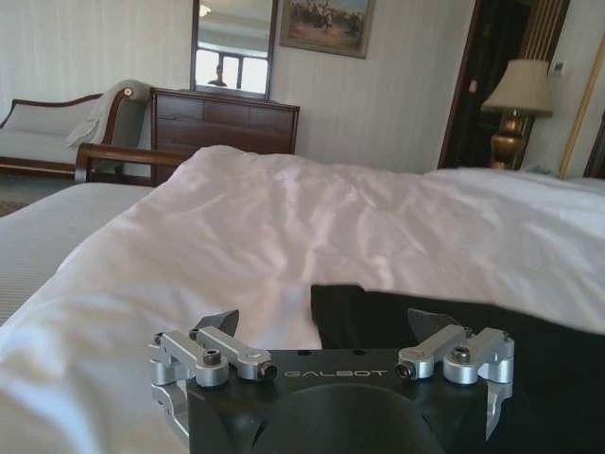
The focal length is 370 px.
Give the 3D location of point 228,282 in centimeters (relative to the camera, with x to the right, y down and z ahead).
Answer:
(-8.3, 5.5, 40.8)

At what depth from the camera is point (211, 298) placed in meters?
0.354

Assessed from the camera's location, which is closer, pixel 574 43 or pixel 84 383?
pixel 84 383

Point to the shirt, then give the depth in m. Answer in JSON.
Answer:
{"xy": [558, 378], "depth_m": 0.299}

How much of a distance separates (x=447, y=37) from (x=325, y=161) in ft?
5.341

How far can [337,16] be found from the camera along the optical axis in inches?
129.80

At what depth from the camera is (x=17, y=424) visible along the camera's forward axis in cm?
19.0

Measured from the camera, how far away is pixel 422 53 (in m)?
3.515

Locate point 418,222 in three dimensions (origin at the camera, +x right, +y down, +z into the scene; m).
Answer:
(0.236, -0.020, 0.771)

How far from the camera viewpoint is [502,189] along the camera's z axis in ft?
4.564

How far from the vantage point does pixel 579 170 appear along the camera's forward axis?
7.299ft

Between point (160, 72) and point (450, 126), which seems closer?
point (160, 72)

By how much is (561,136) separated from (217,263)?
2682mm

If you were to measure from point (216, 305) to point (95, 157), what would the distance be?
58.35 inches

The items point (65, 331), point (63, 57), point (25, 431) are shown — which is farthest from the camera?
point (63, 57)

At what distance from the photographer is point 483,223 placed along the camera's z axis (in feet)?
2.752

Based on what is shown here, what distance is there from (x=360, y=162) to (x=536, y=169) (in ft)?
5.713

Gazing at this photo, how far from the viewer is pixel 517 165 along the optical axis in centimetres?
261.3
